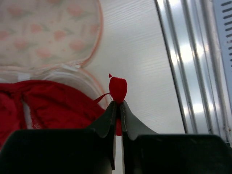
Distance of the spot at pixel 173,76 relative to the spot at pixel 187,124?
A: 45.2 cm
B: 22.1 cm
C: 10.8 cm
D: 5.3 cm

C

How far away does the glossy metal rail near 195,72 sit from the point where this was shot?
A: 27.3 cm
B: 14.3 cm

A

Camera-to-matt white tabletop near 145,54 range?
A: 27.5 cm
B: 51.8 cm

A

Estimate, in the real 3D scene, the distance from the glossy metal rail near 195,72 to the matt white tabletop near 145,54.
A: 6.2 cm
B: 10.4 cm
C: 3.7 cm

B

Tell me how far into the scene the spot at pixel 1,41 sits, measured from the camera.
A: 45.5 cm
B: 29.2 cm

B

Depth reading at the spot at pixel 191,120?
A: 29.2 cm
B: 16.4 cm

A

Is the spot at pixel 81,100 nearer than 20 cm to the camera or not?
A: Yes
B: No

B

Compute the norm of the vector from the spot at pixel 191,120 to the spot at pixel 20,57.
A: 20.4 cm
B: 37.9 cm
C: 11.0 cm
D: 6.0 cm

B

